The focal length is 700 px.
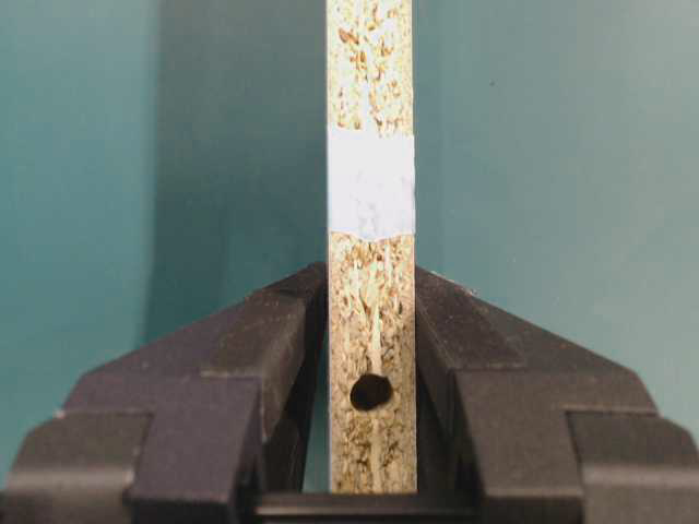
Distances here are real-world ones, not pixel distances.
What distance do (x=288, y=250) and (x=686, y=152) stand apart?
105 mm

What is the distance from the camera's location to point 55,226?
17.0 centimetres

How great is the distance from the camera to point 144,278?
0.171 meters

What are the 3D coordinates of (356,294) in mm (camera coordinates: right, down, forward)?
(4, 7, 141)

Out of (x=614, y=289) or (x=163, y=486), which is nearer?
(x=163, y=486)

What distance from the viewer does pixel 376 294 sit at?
5.57 inches

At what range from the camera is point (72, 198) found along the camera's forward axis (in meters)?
0.171

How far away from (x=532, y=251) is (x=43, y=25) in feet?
0.442

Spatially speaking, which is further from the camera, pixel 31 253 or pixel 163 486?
pixel 31 253

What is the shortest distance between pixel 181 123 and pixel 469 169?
0.239ft

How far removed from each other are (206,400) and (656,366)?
137 millimetres

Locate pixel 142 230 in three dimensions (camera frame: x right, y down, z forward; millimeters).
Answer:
(-48, -7, 171)

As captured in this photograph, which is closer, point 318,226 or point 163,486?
point 163,486

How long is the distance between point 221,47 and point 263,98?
0.66 inches

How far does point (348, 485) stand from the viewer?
0.453 ft

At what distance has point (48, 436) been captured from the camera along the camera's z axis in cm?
7.3

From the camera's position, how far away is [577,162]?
0.177m

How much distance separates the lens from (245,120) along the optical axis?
173 mm

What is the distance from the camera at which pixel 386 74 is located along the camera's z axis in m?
0.142

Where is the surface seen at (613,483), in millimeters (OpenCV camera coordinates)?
(27, 22, 67)

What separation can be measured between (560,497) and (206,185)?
0.126m
